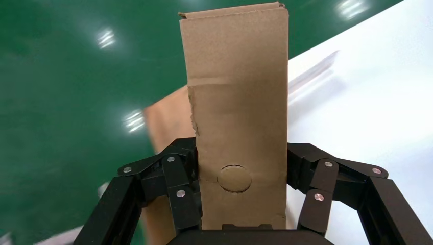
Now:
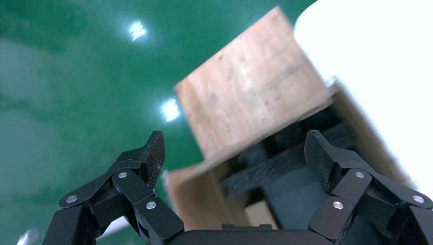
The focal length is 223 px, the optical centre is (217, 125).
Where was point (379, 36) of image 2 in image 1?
[295, 102]
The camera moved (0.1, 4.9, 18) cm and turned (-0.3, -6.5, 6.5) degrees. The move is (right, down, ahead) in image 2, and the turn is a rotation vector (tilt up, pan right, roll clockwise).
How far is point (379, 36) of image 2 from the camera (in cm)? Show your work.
Same point in image 1: (295, 102)
Lens distortion: small
Without the rotation = (295, 102) rotated by (0.3, 6.5, -6.5) degrees = (321, 89)
Parallax in x = 321 − 379 = -58 px
Pixels from centre = 321 − 217 = 104 px
Depth = (focal length × move right − pixels from centre × move ahead) / parallax = (223 × 0.1 − 104 × 18) / (-58) = (22.3 − 1872) / (-58) = -1849.7 / (-58) = 31.9 cm
